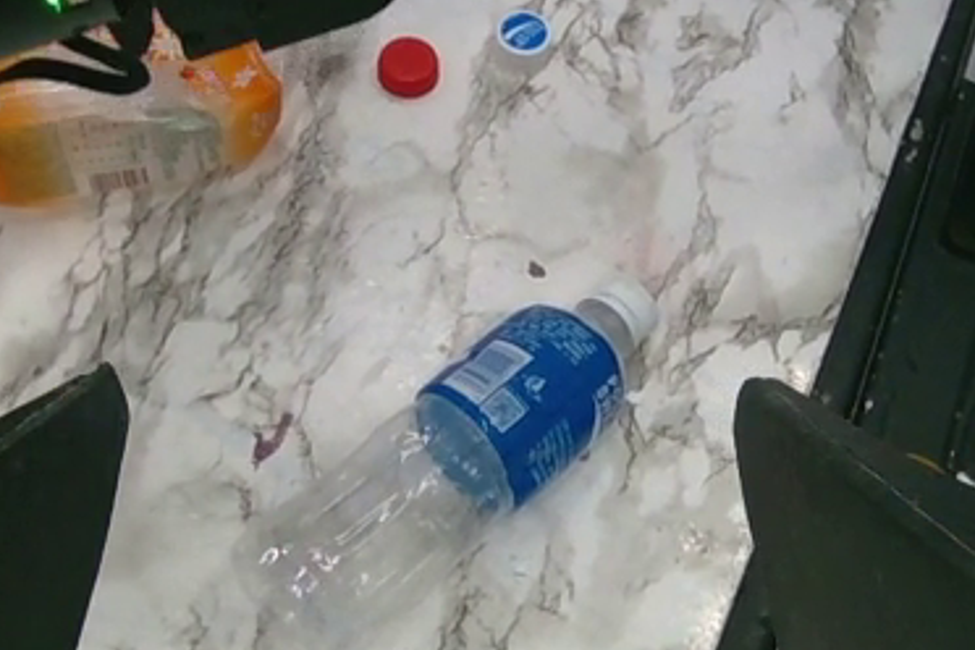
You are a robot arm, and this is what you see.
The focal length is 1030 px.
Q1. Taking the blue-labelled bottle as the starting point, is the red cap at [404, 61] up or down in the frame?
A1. up

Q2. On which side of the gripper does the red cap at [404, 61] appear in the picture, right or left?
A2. left

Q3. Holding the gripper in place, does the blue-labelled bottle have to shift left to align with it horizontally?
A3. yes

